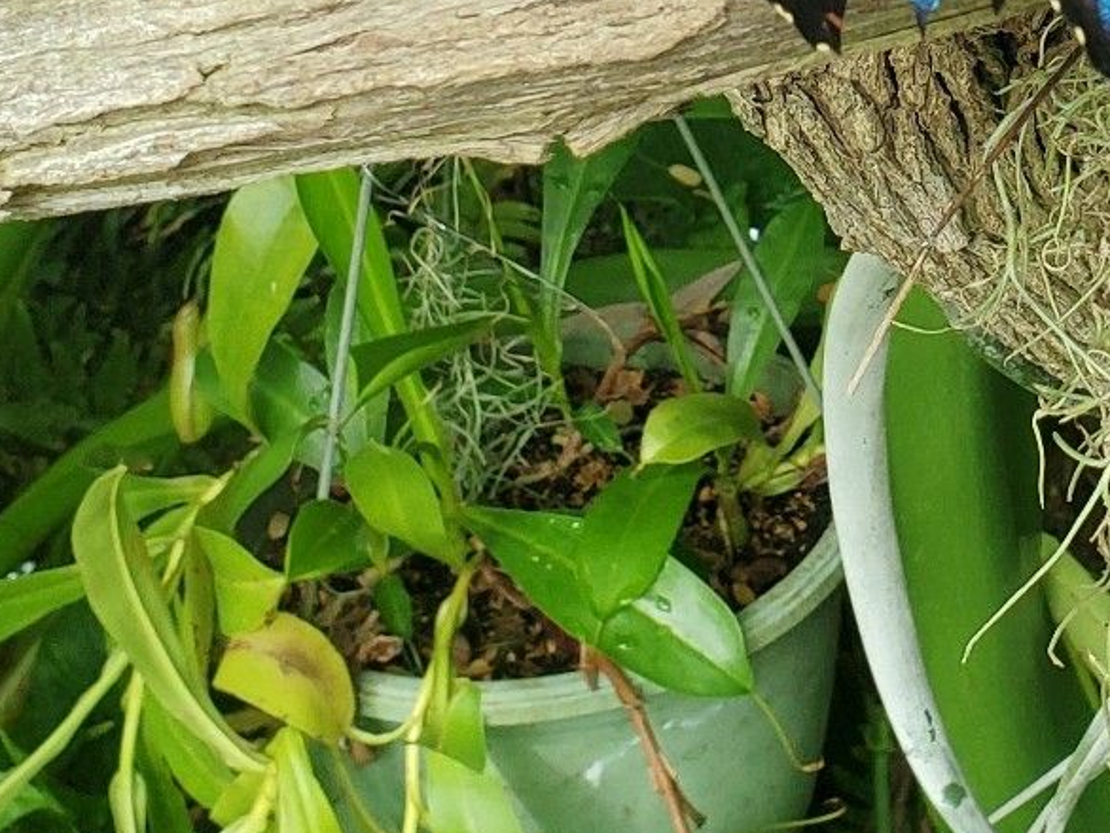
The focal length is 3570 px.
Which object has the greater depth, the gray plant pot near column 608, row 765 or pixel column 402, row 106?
gray plant pot near column 608, row 765
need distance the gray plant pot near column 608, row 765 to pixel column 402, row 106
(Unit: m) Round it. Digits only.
0.20
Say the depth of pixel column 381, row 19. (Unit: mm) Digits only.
363
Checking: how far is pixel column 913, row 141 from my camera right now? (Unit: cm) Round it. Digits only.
40
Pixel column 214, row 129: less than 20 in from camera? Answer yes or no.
yes
